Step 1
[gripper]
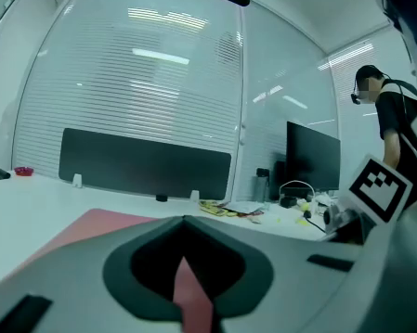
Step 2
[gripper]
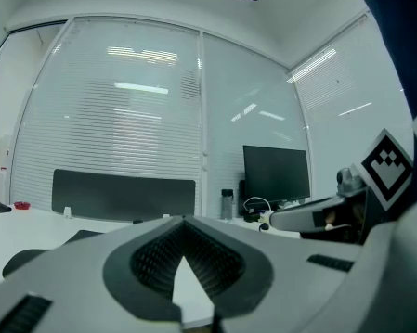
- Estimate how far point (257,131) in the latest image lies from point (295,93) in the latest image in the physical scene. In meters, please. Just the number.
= 1.014
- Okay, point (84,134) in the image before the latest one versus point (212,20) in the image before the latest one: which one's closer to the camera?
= point (84,134) in the image before the latest one
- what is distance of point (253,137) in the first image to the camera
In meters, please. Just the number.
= 0.789
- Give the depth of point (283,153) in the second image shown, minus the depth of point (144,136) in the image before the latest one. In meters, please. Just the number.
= 0.403
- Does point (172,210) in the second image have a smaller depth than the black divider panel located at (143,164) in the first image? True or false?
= false
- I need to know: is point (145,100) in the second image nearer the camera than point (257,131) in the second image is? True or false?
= true
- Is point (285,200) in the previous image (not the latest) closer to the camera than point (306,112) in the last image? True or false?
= true
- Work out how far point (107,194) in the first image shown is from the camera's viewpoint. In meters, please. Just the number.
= 0.479
